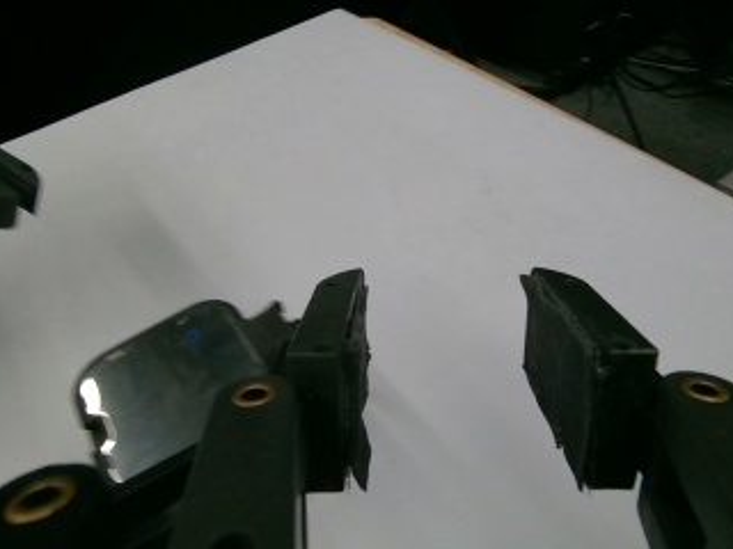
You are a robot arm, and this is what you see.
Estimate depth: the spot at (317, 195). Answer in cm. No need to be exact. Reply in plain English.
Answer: Roughly 41cm from the viewpoint.
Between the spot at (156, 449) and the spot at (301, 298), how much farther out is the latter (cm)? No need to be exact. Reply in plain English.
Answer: Close to 15cm.
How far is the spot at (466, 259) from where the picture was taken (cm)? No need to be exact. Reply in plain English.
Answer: Approximately 35cm.
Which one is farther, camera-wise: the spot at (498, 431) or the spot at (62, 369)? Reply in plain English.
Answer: Farther: the spot at (62, 369)
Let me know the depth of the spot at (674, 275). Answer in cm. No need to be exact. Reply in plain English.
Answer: Approximately 32cm.
